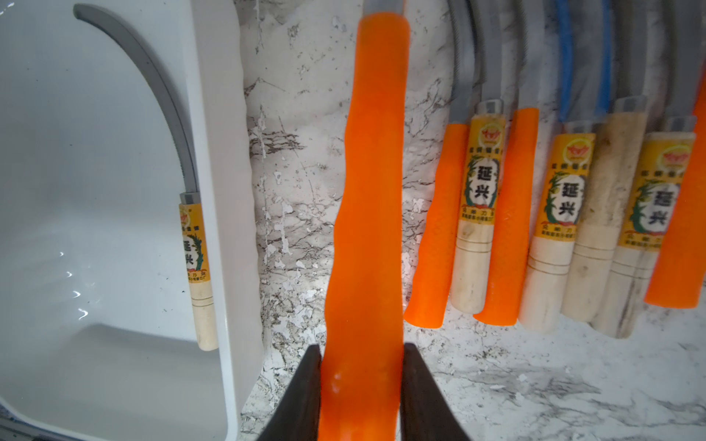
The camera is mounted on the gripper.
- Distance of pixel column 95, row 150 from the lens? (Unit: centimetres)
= 21.7
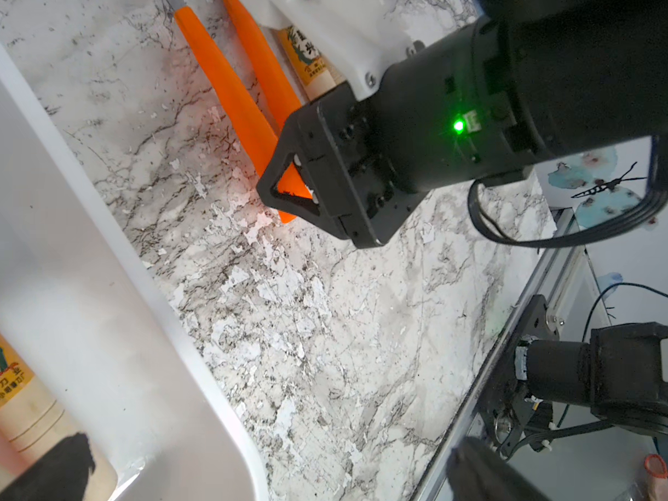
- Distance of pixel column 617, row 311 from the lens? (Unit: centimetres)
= 73.5
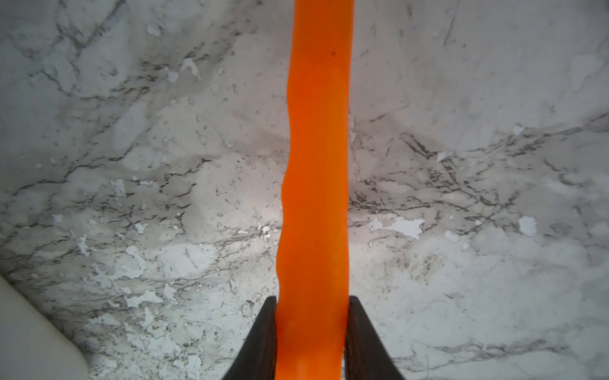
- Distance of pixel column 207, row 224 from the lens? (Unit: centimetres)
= 13.2
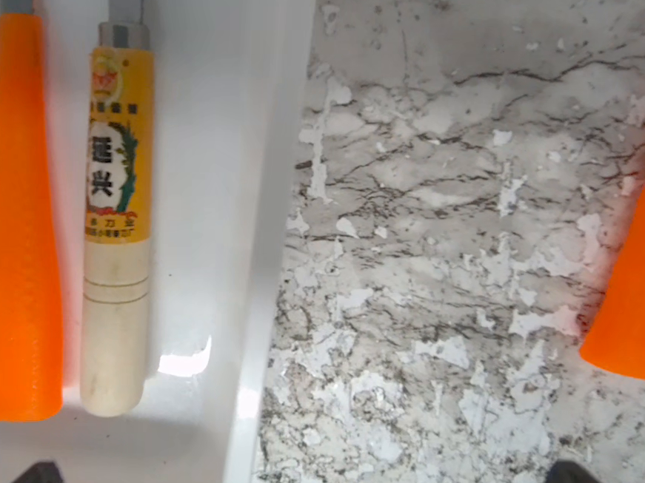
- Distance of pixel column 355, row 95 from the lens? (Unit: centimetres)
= 18.3
